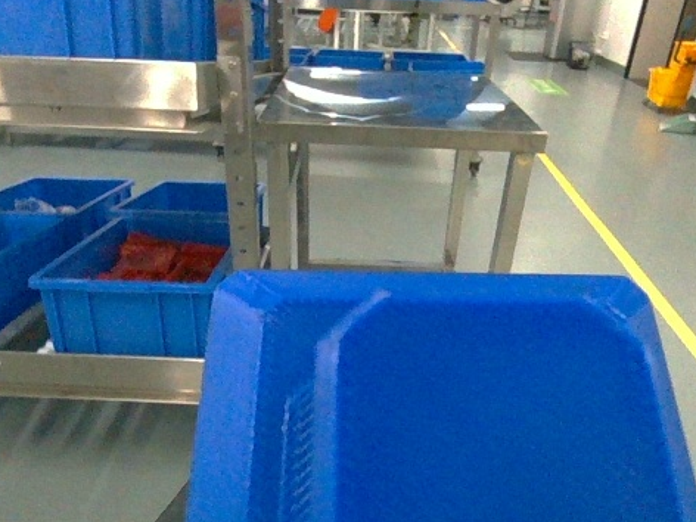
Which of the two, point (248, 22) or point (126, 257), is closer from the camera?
point (248, 22)

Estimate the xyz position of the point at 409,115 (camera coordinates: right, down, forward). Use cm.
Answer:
(12.3, -29.1, 122.6)

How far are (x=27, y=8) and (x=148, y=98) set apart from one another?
0.201 metres

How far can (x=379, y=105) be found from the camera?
130.4 centimetres

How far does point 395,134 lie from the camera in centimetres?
114.0

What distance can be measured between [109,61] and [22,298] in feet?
2.294

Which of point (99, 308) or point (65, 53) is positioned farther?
point (99, 308)

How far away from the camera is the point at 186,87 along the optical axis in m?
0.907

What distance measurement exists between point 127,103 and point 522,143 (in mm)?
697

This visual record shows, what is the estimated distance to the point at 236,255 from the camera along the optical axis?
1.179 m

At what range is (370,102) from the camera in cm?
133.3

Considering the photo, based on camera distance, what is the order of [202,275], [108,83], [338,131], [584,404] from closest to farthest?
[584,404] → [108,83] → [338,131] → [202,275]

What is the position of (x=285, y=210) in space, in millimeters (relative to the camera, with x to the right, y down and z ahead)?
(-126, -101, 1212)

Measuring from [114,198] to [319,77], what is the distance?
0.754 metres

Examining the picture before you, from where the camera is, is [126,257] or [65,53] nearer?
[65,53]

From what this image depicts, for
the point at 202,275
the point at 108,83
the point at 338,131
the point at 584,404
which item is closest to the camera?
the point at 584,404

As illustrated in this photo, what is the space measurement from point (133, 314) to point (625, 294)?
1.170 meters

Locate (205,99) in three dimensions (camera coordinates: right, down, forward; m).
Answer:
(-0.223, -0.252, 0.957)

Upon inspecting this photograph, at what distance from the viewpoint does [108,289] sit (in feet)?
3.651

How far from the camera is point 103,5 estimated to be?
2.868ft

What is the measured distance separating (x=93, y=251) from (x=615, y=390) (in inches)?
56.98

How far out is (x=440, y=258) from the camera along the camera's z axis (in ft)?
7.941

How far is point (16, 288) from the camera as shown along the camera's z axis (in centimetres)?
130.9
